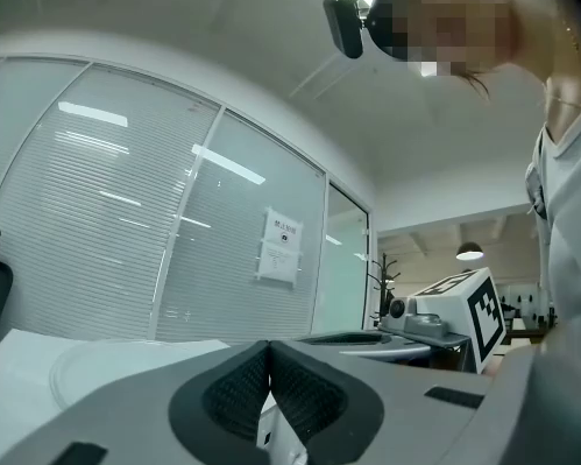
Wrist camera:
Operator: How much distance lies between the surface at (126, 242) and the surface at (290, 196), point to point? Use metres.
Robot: approximately 1.10m
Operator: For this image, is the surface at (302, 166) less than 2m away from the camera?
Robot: yes
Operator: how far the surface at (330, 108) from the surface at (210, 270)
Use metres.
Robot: approximately 2.27m
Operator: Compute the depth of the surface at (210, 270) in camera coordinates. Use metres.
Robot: approximately 0.85m
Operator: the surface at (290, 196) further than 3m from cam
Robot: no
